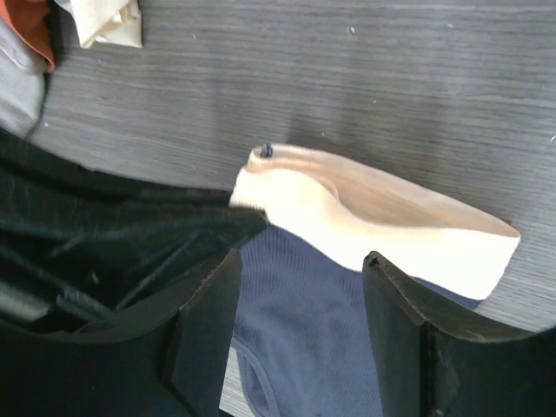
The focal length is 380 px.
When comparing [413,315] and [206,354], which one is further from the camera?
[206,354]

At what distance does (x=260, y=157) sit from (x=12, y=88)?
23.5cm

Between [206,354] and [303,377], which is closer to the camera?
[206,354]

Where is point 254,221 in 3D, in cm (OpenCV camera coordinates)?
(-1.1, 0.6, 18.8)

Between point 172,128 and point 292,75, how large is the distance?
0.310 ft

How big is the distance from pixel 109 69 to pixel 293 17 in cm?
14.2

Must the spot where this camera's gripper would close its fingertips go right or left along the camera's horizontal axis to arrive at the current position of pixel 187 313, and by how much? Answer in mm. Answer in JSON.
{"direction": "left", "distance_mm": 29}

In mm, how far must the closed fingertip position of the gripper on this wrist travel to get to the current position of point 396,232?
51

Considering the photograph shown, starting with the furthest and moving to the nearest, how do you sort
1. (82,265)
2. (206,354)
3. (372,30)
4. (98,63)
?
(98,63), (372,30), (82,265), (206,354)

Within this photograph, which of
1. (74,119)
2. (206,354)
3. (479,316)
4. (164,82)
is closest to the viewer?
(479,316)

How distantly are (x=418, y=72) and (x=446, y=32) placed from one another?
2.0 centimetres

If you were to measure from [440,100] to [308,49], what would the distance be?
0.232ft

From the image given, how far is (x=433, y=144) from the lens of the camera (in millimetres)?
176

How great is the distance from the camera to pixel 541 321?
17.6 cm

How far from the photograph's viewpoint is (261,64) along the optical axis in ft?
0.68

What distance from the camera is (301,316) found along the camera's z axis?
243mm

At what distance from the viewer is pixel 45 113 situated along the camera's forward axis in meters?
0.31

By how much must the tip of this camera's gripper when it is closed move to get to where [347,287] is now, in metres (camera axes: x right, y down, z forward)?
(0.033, 0.027, 0.070)

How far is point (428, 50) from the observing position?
16.5 cm

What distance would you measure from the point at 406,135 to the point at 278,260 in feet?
0.35

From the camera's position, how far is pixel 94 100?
0.28m

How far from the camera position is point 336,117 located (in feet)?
0.64

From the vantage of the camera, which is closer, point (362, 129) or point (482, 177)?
point (482, 177)

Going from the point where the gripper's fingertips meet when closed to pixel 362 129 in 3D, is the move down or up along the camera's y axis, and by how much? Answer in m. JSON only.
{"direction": "up", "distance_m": 0.061}

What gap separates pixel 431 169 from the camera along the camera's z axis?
0.18 meters

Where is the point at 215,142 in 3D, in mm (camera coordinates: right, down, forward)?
(-38, -41, 239)

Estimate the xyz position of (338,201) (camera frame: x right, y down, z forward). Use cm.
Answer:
(2.9, -0.3, 17.6)
